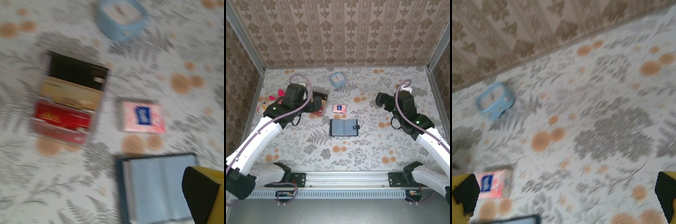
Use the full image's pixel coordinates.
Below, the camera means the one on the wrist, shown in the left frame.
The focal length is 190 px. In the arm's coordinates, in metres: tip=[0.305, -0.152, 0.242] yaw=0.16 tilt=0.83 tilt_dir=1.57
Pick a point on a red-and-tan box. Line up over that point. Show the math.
Red-and-tan box: pixel (69, 111)
Where the gripper would land: (63, 179)
Gap right in the image ≈ 0.003 m
Gap up in the image ≈ 0.096 m
Image right, in the arm's axes = (cos(yaw), sin(yaw)) = (cos(0.16), sin(0.16)) = (0.987, 0.159)
Image up, in the arm's axes = (-sin(yaw), cos(yaw)) = (-0.159, 0.987)
Move = gap right × image right + gap up × image up = 0.003 × (0.987, 0.159) + 0.096 × (-0.159, 0.987) = (-0.012, 0.095) m
Target = tip + move = (0.305, -0.152) + (-0.012, 0.095) = (0.293, -0.057) m
Distance to move = √((-0.012)² + 0.095²) = 0.096 m
Lined up before the move (within 0.02 m)? 0.096 ≥ 0.02, so no
